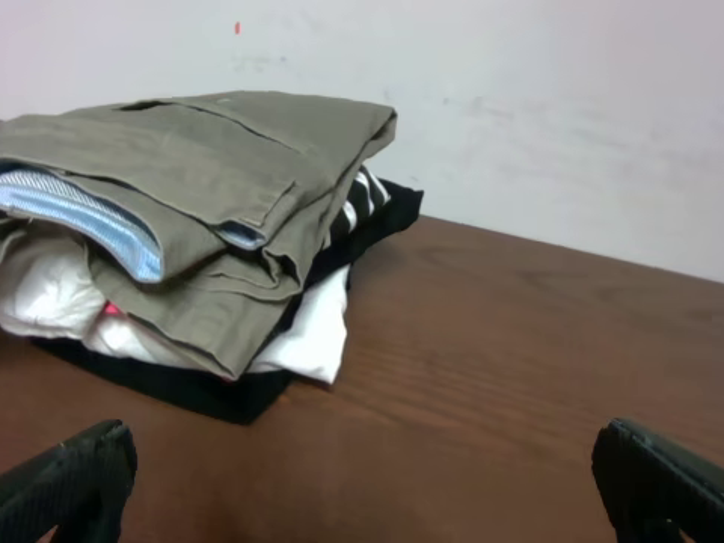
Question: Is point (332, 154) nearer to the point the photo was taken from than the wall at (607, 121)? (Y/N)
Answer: Y

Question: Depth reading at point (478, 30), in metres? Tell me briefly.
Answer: Along the camera's viewing axis, point (478, 30) is 0.515 meters out.

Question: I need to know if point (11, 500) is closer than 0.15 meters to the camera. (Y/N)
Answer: Y

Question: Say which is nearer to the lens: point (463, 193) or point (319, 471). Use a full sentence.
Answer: Measured from the camera, the closer of point (463, 193) and point (319, 471) is point (319, 471).

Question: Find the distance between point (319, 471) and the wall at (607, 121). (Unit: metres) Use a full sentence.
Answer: Going straight from point (319, 471) to the wall at (607, 121) covers 0.493 meters.

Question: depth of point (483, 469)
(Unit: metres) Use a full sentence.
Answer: As far as I can tell, point (483, 469) is 0.305 meters from the camera.

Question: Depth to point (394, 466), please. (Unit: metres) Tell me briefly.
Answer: The camera depth at point (394, 466) is 0.294 meters.

